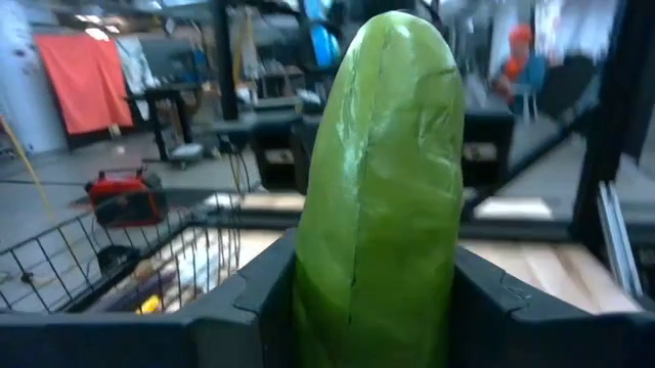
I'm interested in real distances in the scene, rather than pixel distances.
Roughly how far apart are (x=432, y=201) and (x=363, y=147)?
0.02m

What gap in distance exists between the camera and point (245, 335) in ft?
0.18

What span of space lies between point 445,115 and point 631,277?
1.761ft

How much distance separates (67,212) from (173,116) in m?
1.76

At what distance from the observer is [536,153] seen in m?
0.50

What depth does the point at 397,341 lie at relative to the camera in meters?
0.07

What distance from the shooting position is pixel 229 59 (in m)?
0.98

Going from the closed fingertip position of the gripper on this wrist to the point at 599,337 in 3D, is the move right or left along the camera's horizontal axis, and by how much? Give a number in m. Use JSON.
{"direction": "right", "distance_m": 0.024}

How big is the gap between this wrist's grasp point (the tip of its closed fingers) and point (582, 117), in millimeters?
510

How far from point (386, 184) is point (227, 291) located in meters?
0.04

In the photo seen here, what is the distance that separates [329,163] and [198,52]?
4324 millimetres

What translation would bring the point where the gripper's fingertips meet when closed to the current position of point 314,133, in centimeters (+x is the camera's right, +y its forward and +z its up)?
(-2.1, 11.7, 5.6)

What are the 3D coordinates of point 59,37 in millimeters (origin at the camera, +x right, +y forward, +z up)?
(-3558, 4318, 1972)

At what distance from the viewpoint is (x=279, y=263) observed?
0.266 ft

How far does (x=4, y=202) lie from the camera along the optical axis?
10.310ft

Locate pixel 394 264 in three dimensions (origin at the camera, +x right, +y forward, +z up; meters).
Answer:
(0.014, 0.071, -0.017)

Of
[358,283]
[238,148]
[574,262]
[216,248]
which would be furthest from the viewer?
[238,148]

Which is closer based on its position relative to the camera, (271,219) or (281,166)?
(281,166)

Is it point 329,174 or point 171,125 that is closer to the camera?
point 329,174

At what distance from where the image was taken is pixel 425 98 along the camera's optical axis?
0.07 m

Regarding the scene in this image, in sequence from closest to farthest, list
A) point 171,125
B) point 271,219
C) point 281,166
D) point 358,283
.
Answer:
1. point 358,283
2. point 281,166
3. point 271,219
4. point 171,125

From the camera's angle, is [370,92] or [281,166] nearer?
[370,92]

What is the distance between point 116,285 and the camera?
20.24 inches

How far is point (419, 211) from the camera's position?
0.234 ft

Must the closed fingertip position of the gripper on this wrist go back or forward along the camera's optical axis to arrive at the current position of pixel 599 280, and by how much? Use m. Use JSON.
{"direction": "forward", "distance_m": 0.342}

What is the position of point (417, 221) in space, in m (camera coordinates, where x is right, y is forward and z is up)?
(0.019, 0.071, -0.007)

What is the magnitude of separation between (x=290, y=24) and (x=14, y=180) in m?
4.36
